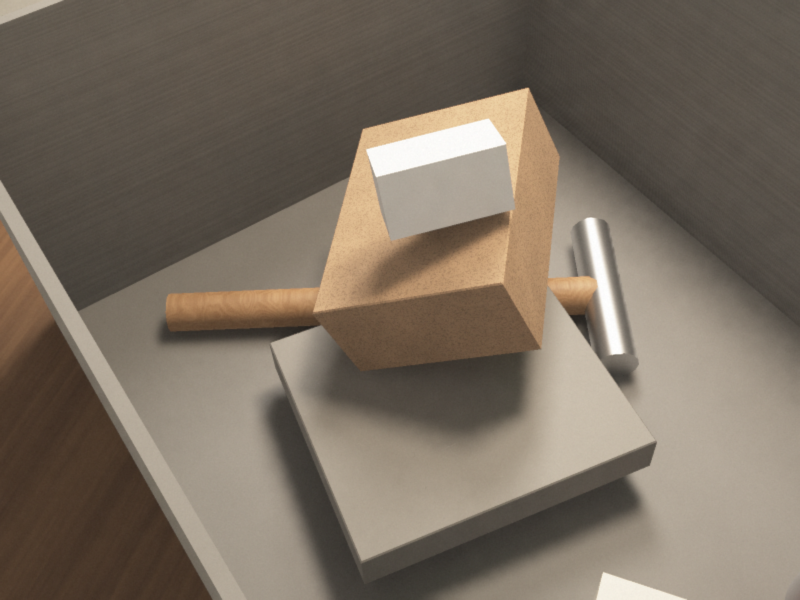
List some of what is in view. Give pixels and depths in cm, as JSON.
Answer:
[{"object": "block", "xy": [442, 179], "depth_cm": 46.2}]

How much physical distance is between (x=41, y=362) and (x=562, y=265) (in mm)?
351

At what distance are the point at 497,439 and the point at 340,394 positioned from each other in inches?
3.64

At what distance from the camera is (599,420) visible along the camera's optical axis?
0.52 meters

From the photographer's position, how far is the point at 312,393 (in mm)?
539

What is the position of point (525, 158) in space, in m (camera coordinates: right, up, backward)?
(0.069, 0.078, -0.521)

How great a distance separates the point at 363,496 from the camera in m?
0.50

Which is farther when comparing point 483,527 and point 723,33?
point 723,33

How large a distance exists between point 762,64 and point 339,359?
0.29m

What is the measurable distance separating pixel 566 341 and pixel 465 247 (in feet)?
0.35

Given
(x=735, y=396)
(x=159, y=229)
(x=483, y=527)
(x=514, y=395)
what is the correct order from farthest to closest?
(x=159, y=229) > (x=735, y=396) > (x=514, y=395) > (x=483, y=527)

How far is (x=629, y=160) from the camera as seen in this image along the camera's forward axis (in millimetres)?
679

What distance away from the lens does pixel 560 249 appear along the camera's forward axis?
65.5 centimetres

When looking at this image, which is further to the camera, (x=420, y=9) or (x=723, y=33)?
(x=420, y=9)

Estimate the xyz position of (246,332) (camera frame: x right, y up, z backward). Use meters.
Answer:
(-0.101, -0.021, -0.621)

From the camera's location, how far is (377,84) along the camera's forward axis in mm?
657

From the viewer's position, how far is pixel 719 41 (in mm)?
551

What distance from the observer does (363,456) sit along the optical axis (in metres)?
0.51
